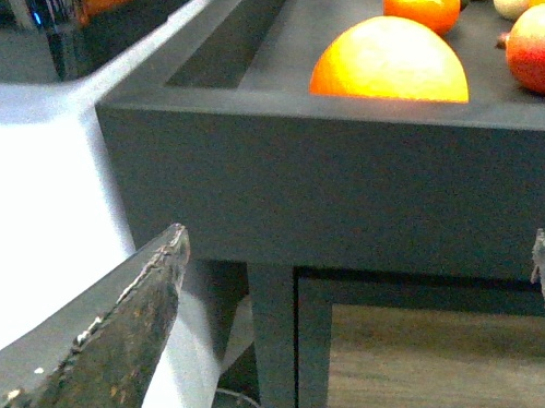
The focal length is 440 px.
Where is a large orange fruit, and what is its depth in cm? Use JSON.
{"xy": [391, 58], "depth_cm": 23.3}
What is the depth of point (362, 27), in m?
0.257
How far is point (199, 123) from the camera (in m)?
0.187
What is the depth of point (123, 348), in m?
0.075
